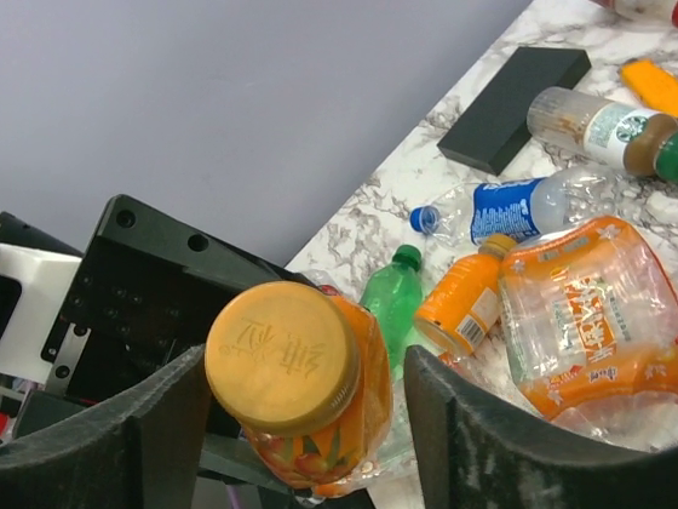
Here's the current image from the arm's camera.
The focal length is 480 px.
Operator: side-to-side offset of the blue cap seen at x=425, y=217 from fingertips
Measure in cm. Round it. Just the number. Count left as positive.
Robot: -12
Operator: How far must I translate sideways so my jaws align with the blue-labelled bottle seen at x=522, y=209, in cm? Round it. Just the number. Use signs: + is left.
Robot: -19
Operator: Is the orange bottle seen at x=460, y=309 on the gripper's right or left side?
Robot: right
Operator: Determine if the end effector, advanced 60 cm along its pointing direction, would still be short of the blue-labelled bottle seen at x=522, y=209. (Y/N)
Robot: N
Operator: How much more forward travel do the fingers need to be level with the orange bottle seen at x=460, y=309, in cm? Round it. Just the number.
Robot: 18
